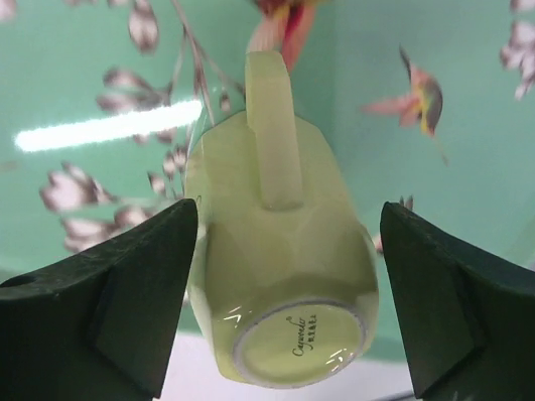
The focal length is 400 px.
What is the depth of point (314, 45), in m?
0.200
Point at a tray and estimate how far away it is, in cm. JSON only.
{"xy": [84, 143], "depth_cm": 20.3}
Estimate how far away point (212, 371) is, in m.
0.318
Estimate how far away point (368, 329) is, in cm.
13.6
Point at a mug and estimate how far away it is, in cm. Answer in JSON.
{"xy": [283, 290], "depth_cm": 12.1}
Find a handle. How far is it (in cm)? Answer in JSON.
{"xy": [268, 86], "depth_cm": 14.8}
